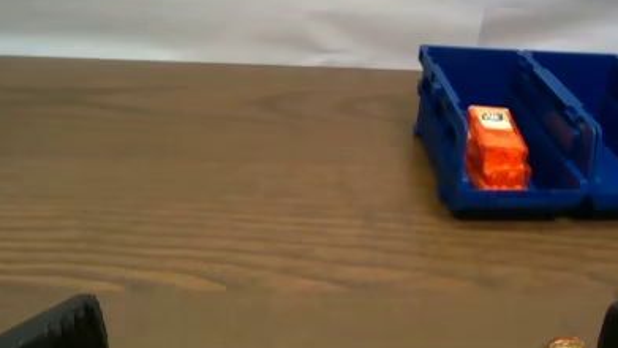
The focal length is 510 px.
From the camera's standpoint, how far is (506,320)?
312 mm

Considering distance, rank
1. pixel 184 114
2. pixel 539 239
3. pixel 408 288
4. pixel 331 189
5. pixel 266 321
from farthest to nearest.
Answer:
pixel 184 114 > pixel 331 189 > pixel 539 239 > pixel 408 288 > pixel 266 321

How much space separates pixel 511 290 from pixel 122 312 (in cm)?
24.3

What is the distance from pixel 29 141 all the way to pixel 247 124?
0.623 feet

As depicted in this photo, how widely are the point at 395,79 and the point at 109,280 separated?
391 millimetres

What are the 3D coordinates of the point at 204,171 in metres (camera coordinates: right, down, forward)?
(-0.086, -0.002, 0.433)

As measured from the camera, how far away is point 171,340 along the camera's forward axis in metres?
0.30

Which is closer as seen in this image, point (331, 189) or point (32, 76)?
point (331, 189)

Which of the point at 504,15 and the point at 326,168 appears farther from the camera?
the point at 504,15

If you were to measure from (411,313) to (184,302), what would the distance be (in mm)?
139

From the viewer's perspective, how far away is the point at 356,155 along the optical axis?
18.08 inches

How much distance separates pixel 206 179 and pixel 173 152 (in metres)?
0.05

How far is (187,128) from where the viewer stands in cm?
48.9

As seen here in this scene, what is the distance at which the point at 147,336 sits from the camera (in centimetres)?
30.0

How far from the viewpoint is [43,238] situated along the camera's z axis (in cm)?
36.4

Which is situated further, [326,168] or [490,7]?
[490,7]

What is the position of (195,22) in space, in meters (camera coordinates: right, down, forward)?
(-0.130, -0.174, 0.589)

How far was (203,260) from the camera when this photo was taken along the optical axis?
35.0 cm

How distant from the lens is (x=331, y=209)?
39.6 cm

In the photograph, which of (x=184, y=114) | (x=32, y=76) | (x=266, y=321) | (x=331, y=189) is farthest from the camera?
(x=32, y=76)

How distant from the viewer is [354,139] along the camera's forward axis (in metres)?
0.48

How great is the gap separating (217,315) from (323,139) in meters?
0.21

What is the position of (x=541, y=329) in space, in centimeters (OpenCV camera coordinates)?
(14.1, 9.4, 30.7)
